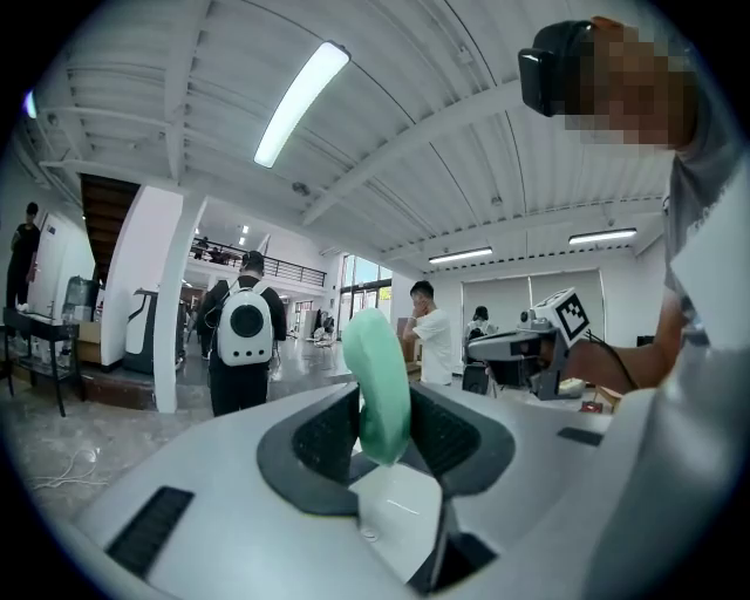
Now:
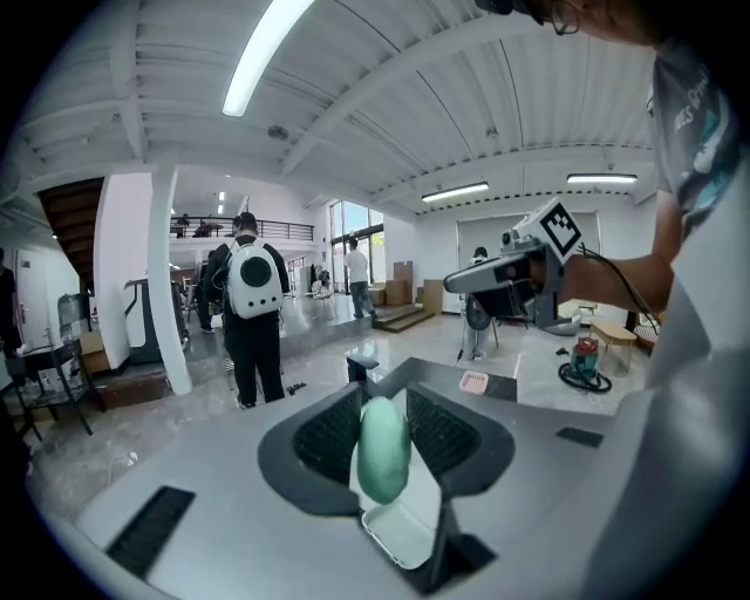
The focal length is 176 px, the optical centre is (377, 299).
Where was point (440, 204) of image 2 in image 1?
[446, 265]
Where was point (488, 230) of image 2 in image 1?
[491, 291]
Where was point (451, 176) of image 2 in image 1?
[458, 240]
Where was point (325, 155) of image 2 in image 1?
[342, 213]
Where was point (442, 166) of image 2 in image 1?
[449, 232]
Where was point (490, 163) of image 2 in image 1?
[494, 229]
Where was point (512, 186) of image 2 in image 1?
[516, 250]
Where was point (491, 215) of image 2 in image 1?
[495, 277]
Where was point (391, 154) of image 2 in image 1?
[403, 218]
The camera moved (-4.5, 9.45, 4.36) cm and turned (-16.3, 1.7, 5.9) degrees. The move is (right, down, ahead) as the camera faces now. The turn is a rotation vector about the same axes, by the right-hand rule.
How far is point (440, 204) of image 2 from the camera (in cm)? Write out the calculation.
In image 1: (446, 265)
Lens distortion: too large to triangulate
Estimated depth ≈ 398.4 cm
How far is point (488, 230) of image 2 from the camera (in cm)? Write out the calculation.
In image 1: (491, 291)
Lens distortion: too large to triangulate
Estimated depth ≈ 383.5 cm
